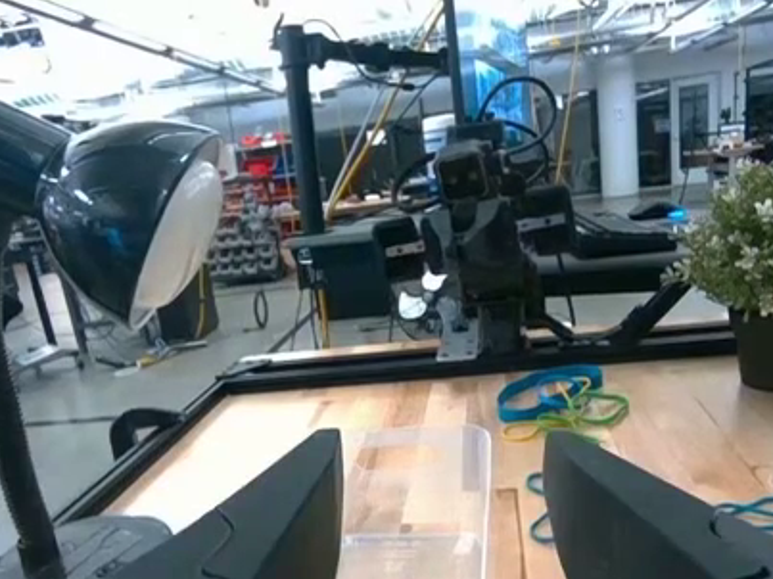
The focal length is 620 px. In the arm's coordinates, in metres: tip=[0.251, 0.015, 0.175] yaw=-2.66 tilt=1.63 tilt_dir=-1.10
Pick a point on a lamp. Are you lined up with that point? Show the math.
Lamp: at (117, 183)
Spot straight below the gripper: below the picture
Error right in the picture: about -0.142 m
Error up in the picture: about 0.225 m
Picture right, in the arm's axes = (cos(yaw), sin(yaw)) = (cos(-2.66), sin(-2.66)) = (-0.886, -0.463)
Picture up, in the arm's axes = (-sin(yaw), cos(yaw)) = (0.463, -0.886)
Move = error right * picture right + error up * picture up = -0.142 * (-0.886, -0.463) + 0.225 * (0.463, -0.886) = (0.230, -0.134) m
Goal = tip + move = (0.251, 0.015) + (0.230, -0.134) = (0.481, -0.119) m
Length of the move = sqrt(0.230^2 + (-0.134)^2) = 0.266 m
Lined up (within 0.02 m)? 0.266 >= 0.02, so no
